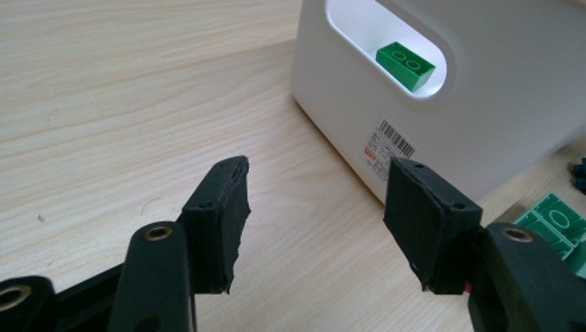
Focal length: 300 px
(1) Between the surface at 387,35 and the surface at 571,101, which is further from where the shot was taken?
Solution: surface at 387,35
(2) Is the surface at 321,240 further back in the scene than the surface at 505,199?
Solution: Nope
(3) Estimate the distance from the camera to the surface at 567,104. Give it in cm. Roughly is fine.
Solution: 10
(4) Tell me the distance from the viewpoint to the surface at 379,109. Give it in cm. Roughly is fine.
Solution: 16
